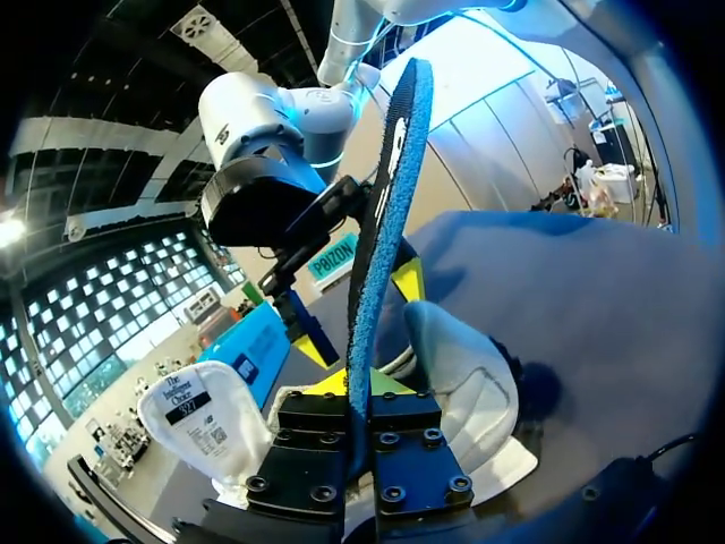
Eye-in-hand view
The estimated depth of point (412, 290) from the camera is 0.154 m.
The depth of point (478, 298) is 0.287 m.
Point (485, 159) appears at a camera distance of 1.789 m.
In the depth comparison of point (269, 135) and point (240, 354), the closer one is point (269, 135).
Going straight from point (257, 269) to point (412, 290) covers 2.633 m.
